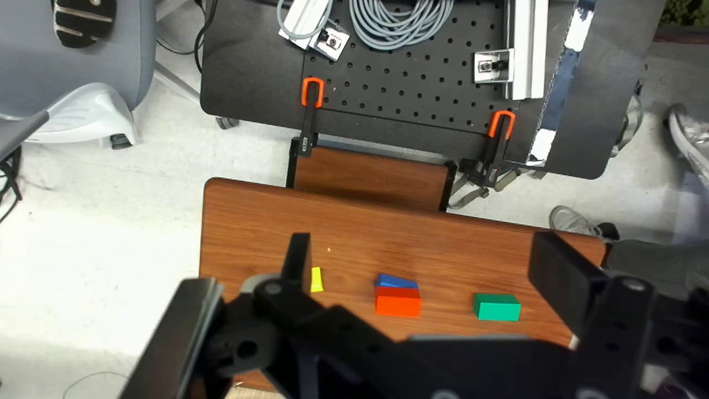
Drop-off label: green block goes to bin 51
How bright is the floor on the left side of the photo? Very bright, nearly white
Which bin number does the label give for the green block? The label says the green block goes to bin 51.
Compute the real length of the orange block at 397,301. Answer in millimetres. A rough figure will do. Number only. 65
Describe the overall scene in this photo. The view looks down past a black gripper at a brown wood-grain surface with a few small coloured pieces on it. Beyond it is a black table with a perforated panel, clamps, coiled cable and metal fittings. A grey chair is at the upper left, and someone's shoes show on the pale floor at the right.
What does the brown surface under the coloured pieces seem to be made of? Wood
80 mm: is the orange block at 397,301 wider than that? No
